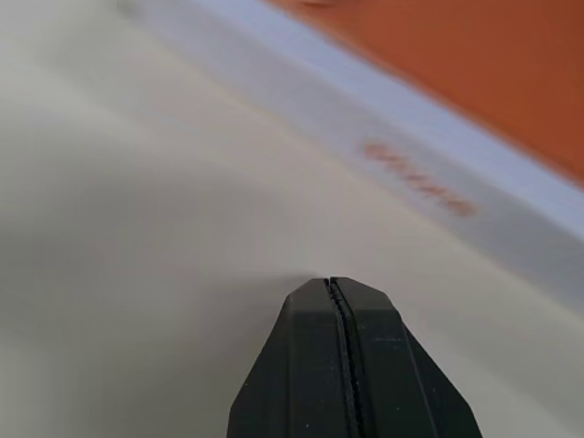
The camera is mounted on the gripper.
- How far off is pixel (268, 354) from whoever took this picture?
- It's 7.3 centimeters away.
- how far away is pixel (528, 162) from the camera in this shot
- Close to 9.5 centimeters.
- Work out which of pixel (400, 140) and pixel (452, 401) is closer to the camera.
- Pixel (452, 401), it seems.
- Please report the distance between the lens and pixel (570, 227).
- Maybe 9.2 centimeters.
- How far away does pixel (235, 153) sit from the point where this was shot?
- It's about 11.3 centimeters away.
